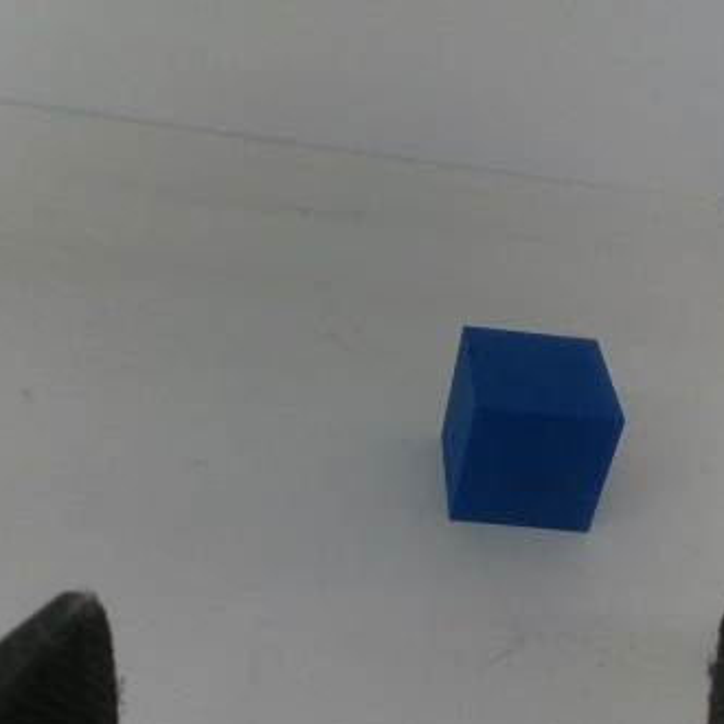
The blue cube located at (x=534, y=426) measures 6.4 centimeters across.
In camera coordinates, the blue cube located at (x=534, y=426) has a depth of 33.2 centimeters.
